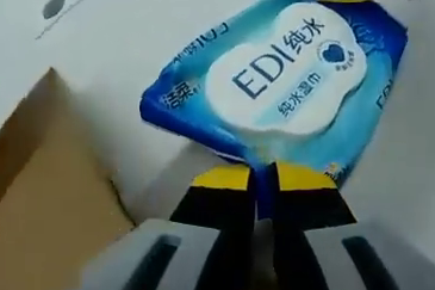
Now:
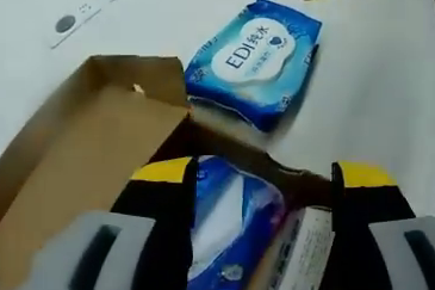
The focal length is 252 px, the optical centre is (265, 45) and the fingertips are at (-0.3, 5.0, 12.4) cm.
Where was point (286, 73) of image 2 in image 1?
[342, 123]
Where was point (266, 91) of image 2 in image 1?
[299, 155]
